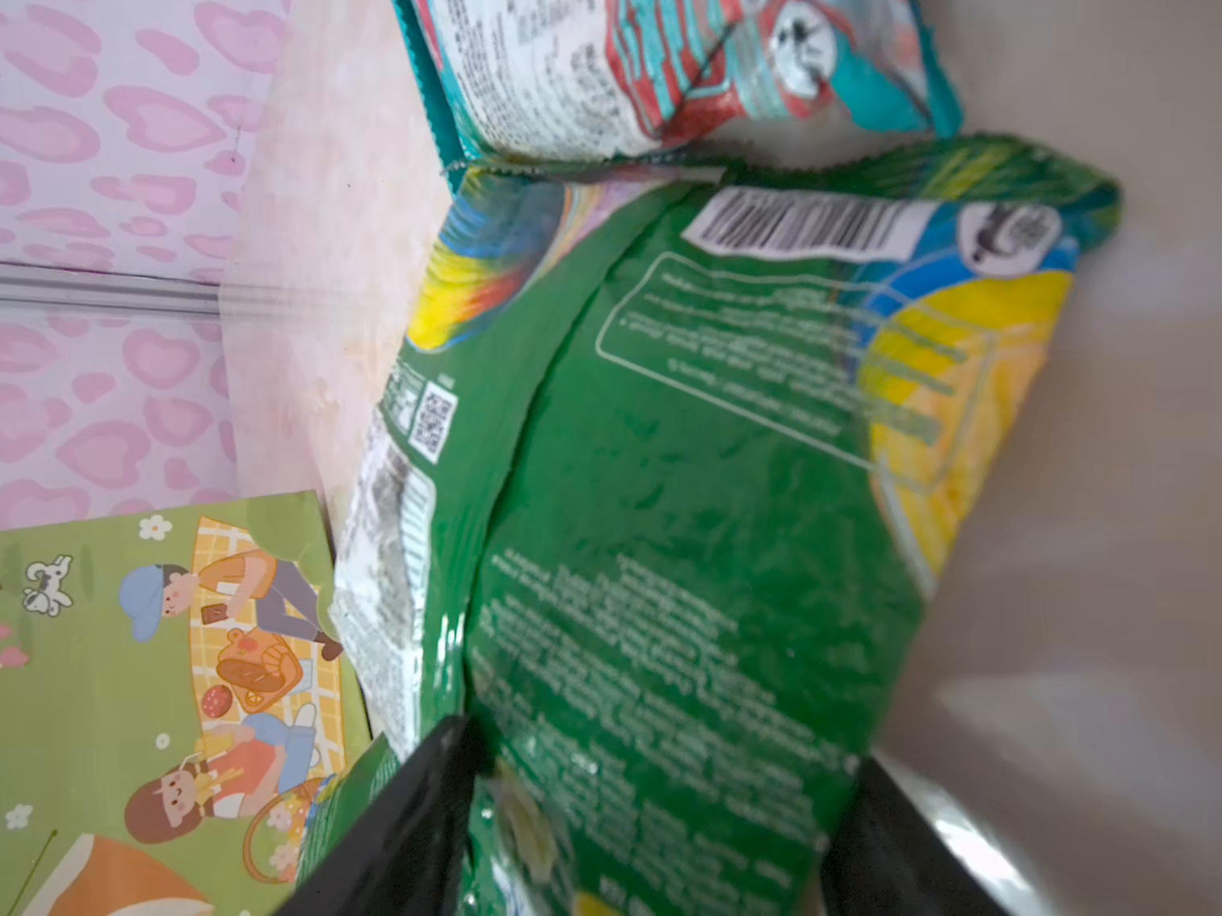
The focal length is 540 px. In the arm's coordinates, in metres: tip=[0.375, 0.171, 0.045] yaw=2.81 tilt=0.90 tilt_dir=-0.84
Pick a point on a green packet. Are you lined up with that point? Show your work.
Green packet: pixel (706, 392)
Where the gripper would land if it went straight down: (628, 744)
Gap right in the image: about 0.017 m
Gap up in the image: about 0.056 m
Image right, in the arm's axes = (cos(yaw), sin(yaw)) = (cos(2.81), sin(2.81)) = (-0.946, 0.326)
Image up, in the arm's axes = (-sin(yaw), cos(yaw)) = (-0.326, -0.946)
Move = gap right * image right + gap up * image up = 0.017 * (-0.946, 0.326) + 0.056 * (-0.326, -0.946) = (-0.034, -0.047) m
New position = tip + move = (0.375, 0.171) + (-0.034, -0.047) = (0.341, 0.124) m
Distance to move = sqrt((-0.034)^2 + (-0.047)^2) = 0.058 m
Lined up (within 0.02 m)? 0.058 >= 0.02, so no
